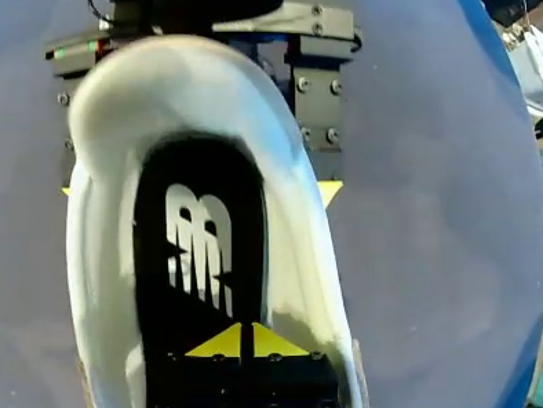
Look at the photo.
For my depth test, please say which of the insole at <203, 248> and the surface at <84, 189> is the farther object. Answer in a sentence.
Of the insole at <203, 248> and the surface at <84, 189>, the one sitting further away is the insole at <203, 248>.
The surface at <2, 186> or the surface at <418, 2>, which one's closer? Answer in a sentence.
Between the surface at <418, 2> and the surface at <2, 186>, the lens is nearest to the surface at <2, 186>.
Which sits further from the lens, the surface at <306, 174> or the surface at <363, 76>? Answer in a sentence.
Looking at the surface at <363, 76> and the surface at <306, 174>, the one further back is the surface at <363, 76>.
